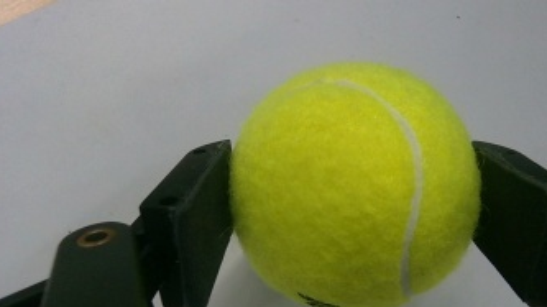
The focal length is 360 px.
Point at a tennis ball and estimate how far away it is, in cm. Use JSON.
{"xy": [353, 173], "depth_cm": 7.9}
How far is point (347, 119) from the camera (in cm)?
8.2
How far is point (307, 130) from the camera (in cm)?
8.3
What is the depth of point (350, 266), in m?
0.084
